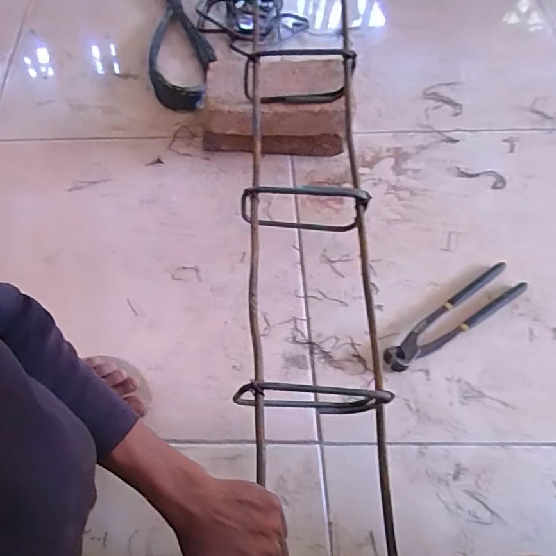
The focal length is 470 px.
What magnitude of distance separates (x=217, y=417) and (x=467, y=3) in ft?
3.25

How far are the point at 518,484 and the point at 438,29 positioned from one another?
85.8 cm

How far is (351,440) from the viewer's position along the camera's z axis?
1.769ft

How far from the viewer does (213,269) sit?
0.65 meters

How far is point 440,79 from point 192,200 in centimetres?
50.6

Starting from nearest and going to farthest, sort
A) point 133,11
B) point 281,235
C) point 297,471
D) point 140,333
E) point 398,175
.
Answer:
point 297,471 → point 140,333 → point 281,235 → point 398,175 → point 133,11

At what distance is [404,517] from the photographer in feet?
1.65

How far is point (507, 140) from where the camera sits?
84.1cm

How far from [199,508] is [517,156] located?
0.74 m

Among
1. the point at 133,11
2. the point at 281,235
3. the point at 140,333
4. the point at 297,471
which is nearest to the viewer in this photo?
the point at 297,471

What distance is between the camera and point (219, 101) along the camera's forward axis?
0.68 meters

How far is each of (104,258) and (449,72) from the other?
0.69 m

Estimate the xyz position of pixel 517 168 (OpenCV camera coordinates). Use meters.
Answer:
(0.357, -0.161, 0.809)

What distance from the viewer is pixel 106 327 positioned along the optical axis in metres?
0.58

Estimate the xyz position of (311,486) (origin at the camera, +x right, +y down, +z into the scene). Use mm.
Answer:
(36, 233, 507)

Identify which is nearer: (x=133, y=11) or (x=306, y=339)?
(x=306, y=339)

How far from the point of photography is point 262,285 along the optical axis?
0.65 metres

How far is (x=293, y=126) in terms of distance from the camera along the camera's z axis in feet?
2.37

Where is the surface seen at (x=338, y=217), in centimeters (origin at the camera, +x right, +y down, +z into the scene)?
(8.5, -8.7, 74.0)

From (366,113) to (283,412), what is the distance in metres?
0.56

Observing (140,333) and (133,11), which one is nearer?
(140,333)

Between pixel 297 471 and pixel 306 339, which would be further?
pixel 306 339

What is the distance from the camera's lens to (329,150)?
2.580 ft
